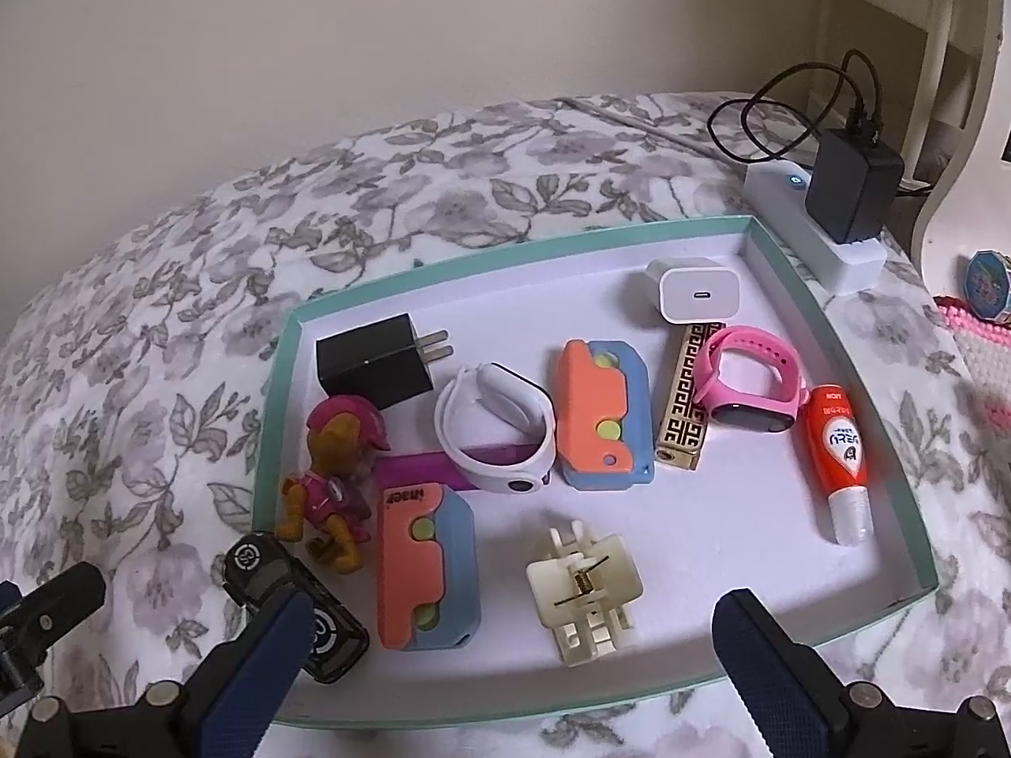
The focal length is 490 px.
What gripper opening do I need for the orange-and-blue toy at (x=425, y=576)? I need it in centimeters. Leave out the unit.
4.3

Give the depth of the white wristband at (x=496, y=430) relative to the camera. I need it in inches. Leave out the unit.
9.4

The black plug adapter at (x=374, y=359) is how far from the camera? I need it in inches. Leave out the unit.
8.8

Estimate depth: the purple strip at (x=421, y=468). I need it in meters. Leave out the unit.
0.223

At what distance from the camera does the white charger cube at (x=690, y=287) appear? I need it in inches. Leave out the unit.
8.4

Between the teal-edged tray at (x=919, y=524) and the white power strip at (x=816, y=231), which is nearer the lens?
teal-edged tray

